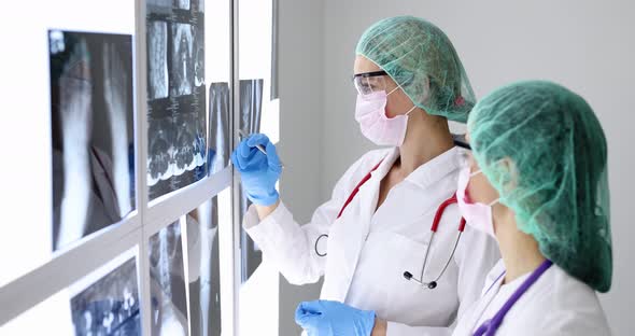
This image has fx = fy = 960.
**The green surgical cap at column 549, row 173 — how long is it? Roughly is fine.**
0.4 meters

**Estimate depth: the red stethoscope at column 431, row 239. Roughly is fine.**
1.9 meters

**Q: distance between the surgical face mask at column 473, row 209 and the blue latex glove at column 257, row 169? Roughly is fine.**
0.6 meters

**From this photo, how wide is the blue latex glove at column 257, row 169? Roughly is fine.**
0.1 meters

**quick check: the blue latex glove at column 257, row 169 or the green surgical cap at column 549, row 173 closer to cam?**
the green surgical cap

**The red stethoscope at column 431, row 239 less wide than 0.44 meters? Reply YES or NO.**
YES

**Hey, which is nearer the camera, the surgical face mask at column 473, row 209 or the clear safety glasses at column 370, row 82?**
the surgical face mask

